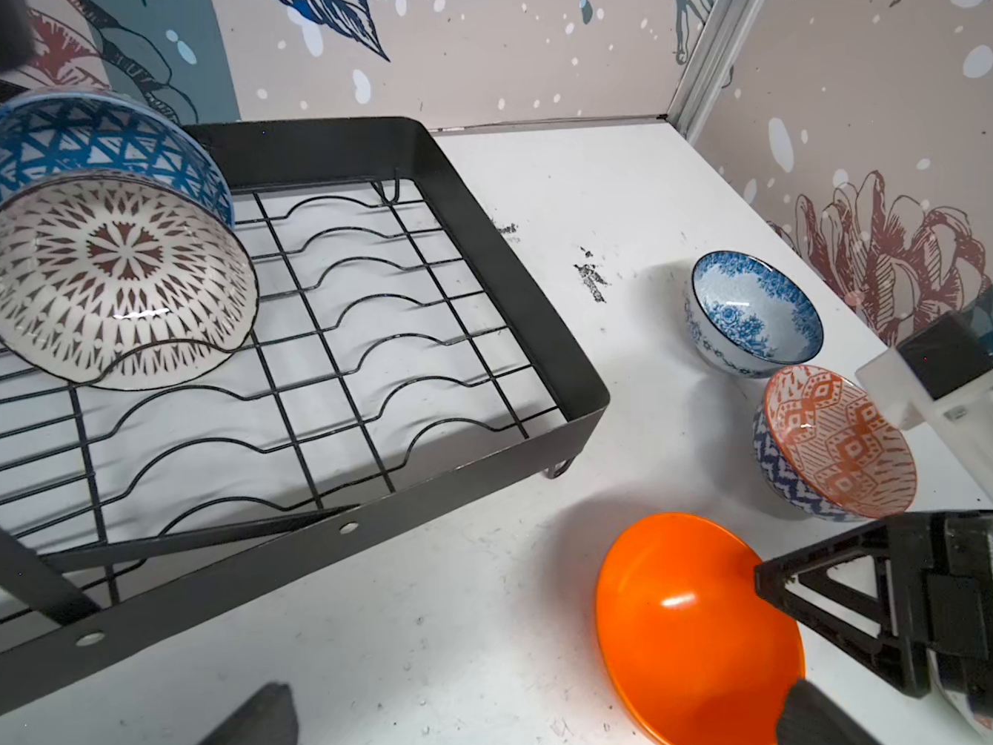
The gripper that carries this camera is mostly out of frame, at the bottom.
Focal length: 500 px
How far laterally do the gripper fingers have to travel to be aligned with the dish rack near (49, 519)? 22.2 centimeters left
Need to know: does aligning with the orange bowl near (701, 649) require a leftward move of the jaws? Answer yes or no. no
quick check: the black-white radial bowl near (113, 285) left or right of the tool tip left
Tell me the end-effector-frame translation to the blue-white floral bowl near (58, 130). 23.0 centimeters left, 9.6 centimeters up, 22.0 centimeters forward
Relative to the gripper, is the orange-white patterned bowl near (834, 457) on the left? Answer yes or no. no
How far forward along the gripper's axis does the dish rack sit relative to the gripper's fingertips? 12.9 centimeters
